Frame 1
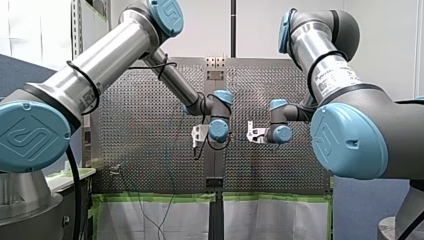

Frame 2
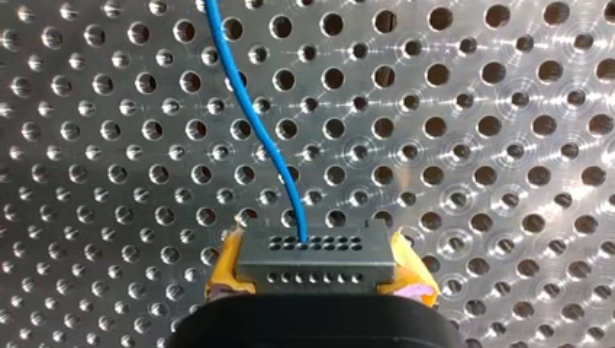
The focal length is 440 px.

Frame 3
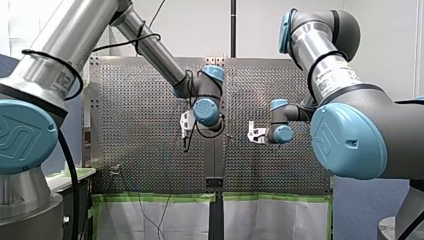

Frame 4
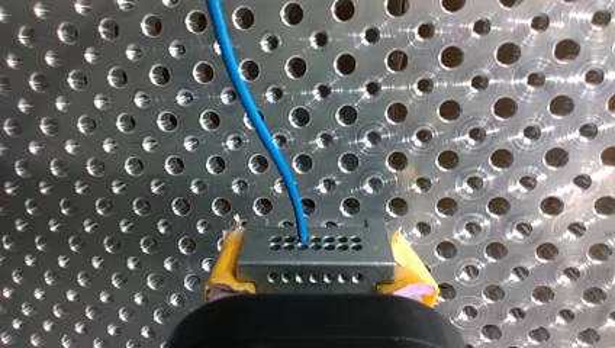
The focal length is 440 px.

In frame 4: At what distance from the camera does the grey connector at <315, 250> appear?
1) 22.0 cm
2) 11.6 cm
2
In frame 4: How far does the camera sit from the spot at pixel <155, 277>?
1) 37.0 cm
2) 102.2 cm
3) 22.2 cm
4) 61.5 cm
3
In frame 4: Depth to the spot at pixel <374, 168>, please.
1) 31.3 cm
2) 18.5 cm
2
